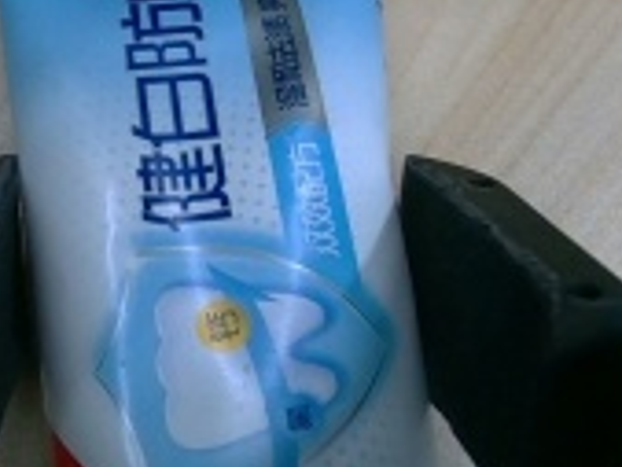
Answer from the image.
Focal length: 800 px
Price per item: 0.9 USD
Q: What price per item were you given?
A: 0.9 USD
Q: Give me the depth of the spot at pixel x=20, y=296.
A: Estimated at 8.6 cm.
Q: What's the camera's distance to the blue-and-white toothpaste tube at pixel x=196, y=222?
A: Estimated at 8.2 cm.
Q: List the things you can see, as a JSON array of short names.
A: ["blue-and-white tube", "black gripper fingers", "light wood-grain surface"]
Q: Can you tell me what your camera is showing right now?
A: A blue-and-white tube with Chinese lettering and tooth pictures sits between my two black gripper fingers, above a light wood-grain surface.
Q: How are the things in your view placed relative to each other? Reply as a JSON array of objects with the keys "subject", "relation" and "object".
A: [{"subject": "blue-and-white tube", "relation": "between", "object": "black gripper fingers"}, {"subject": "light wood-grain surface", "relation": "behind", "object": "blue-and-white tube"}]
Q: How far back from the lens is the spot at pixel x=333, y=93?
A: Maybe 9.4 cm.
